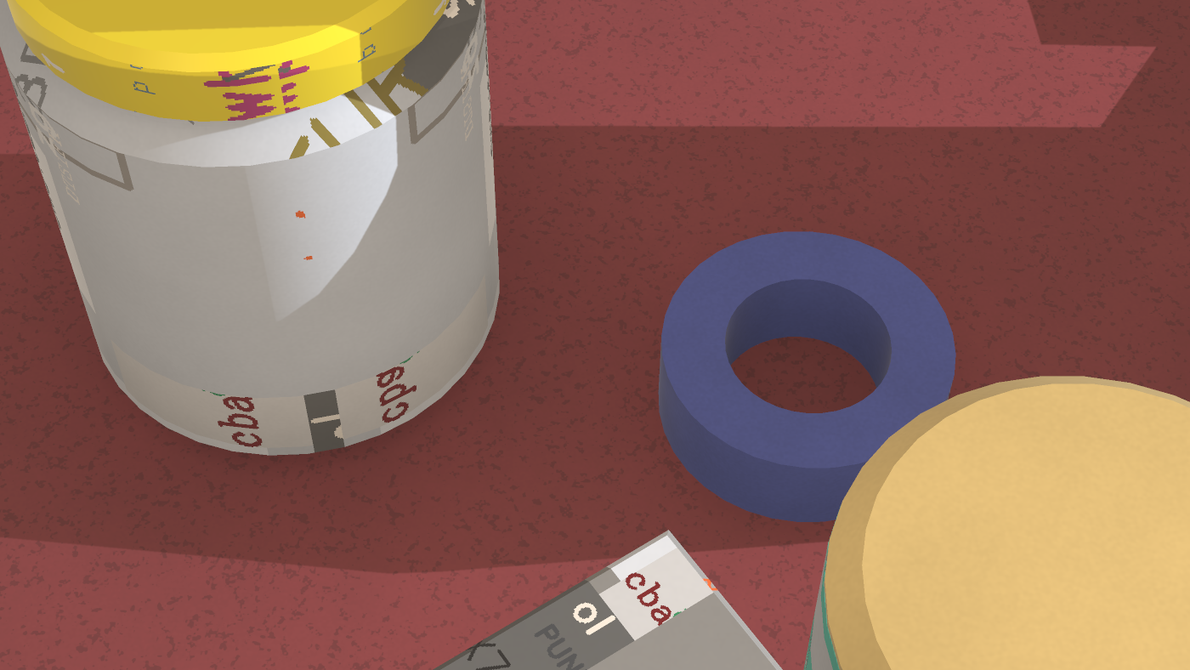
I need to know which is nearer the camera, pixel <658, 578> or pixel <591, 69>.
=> pixel <658, 578>
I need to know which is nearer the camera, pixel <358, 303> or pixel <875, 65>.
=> pixel <358, 303>
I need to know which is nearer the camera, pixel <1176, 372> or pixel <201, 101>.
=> pixel <201, 101>
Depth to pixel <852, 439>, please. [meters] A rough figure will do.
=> approx. 0.37 m
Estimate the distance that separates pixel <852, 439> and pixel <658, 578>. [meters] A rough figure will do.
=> approx. 0.18 m
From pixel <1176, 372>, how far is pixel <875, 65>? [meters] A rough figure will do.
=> approx. 0.10 m
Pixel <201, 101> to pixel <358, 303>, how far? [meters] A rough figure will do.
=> approx. 0.06 m
